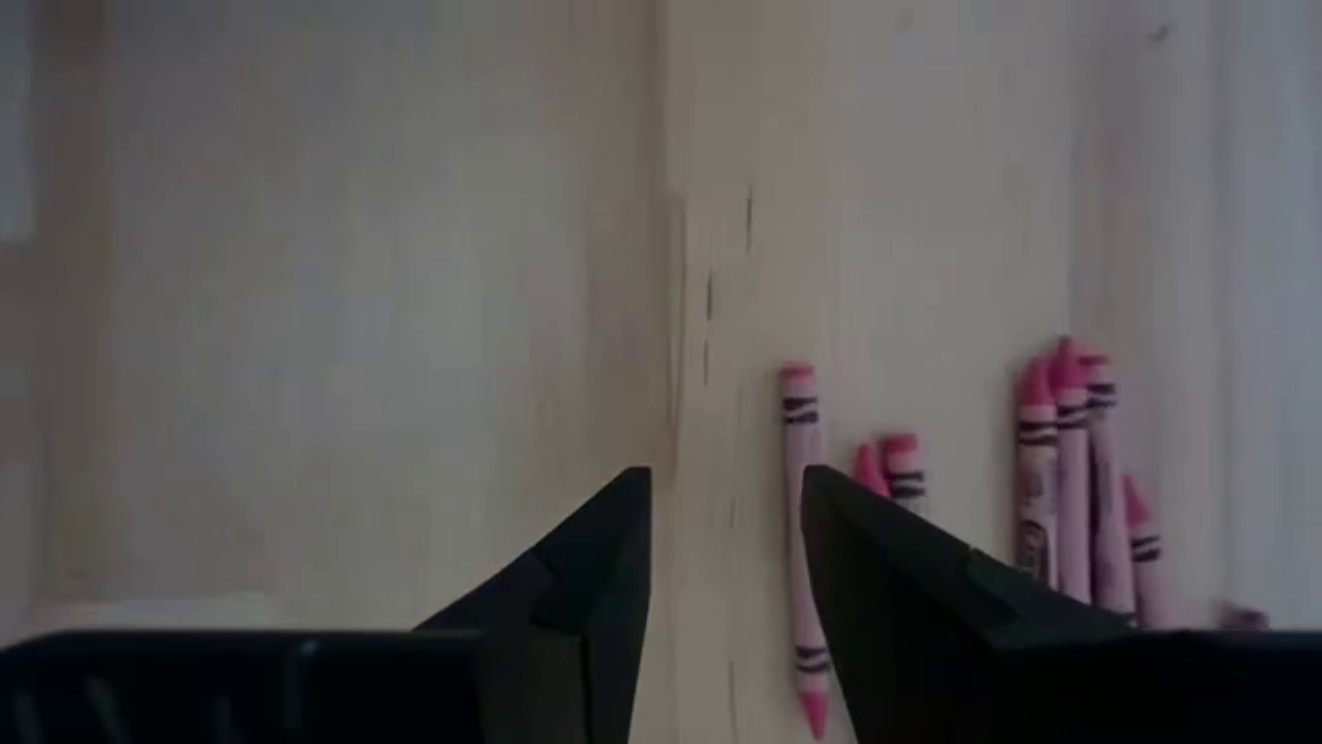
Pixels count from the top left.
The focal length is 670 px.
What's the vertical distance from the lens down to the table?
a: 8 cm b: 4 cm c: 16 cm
c
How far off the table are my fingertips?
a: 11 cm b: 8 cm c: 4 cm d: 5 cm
d
